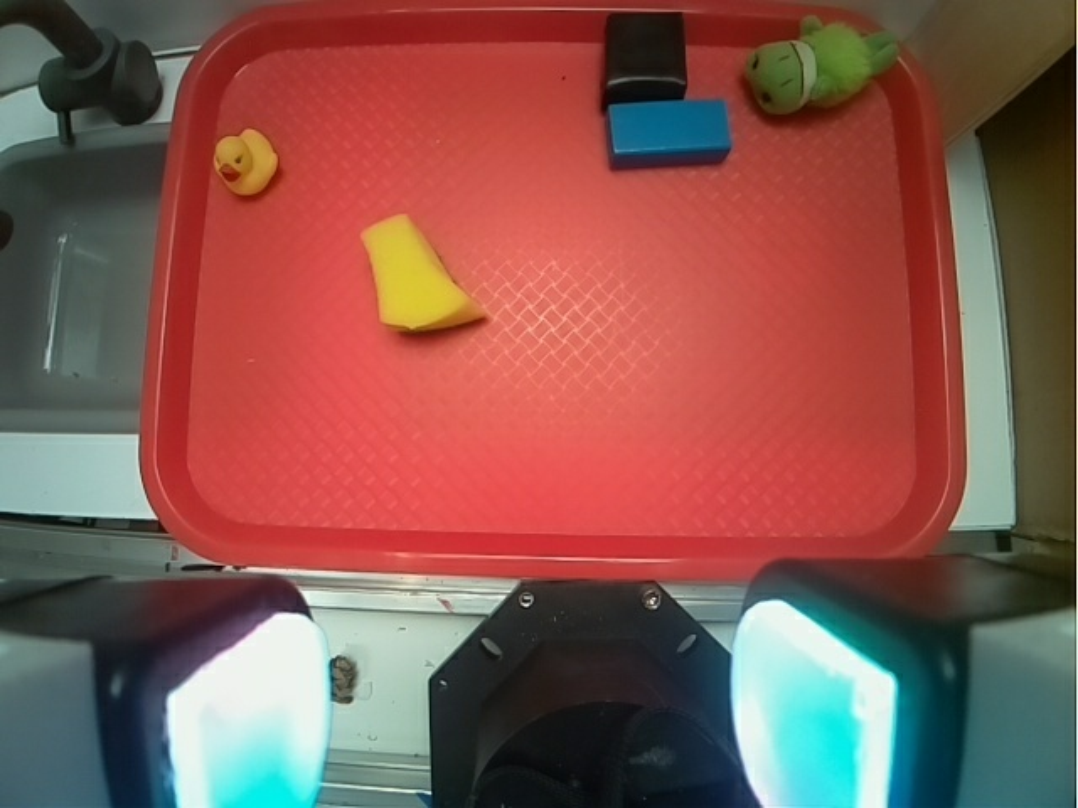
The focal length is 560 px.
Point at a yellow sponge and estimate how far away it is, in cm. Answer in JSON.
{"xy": [418, 275], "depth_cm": 26.2}
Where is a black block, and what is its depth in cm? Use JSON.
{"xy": [644, 58], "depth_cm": 27.5}
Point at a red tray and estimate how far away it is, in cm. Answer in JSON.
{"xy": [556, 489], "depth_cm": 27.9}
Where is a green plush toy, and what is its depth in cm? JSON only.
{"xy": [817, 69], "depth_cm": 26.4}
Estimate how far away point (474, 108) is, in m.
0.300
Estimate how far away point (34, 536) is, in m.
0.295
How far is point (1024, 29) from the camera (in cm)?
20.7
